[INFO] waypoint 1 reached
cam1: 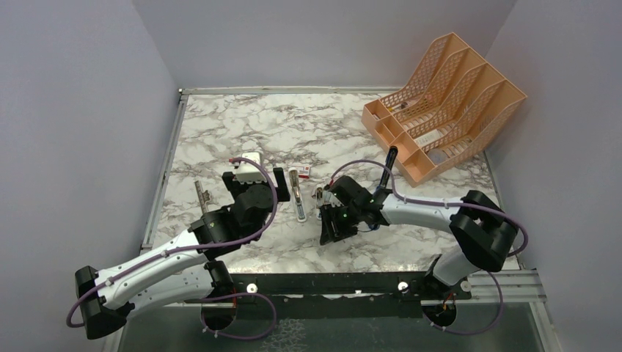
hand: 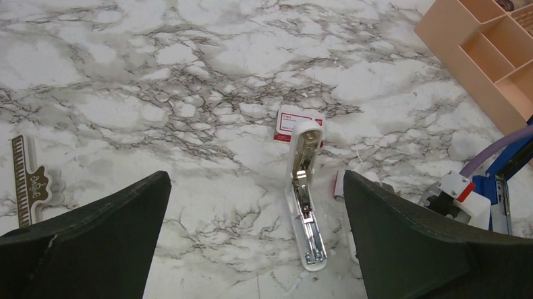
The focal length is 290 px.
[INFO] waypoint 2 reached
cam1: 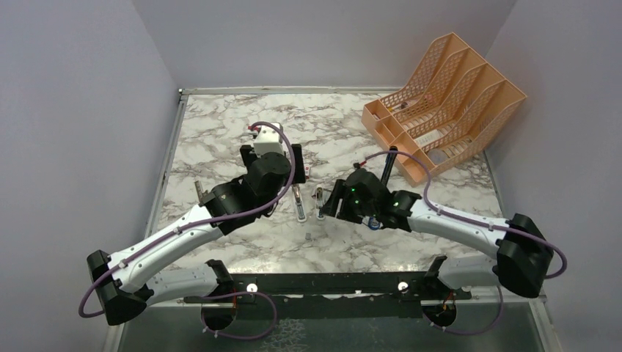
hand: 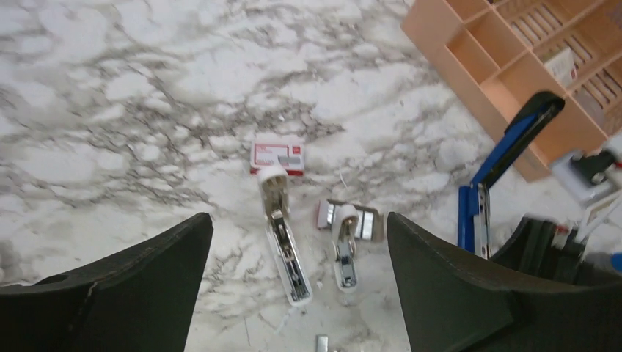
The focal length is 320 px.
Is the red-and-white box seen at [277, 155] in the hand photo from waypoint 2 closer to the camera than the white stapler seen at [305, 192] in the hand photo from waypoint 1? no
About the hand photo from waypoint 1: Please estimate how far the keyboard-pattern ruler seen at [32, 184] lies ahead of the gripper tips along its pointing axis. 8.8 centimetres
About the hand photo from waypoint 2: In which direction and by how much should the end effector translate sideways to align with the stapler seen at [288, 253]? 2.0 centimetres to the left
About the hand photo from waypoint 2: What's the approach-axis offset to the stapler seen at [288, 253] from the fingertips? 8.5 centimetres
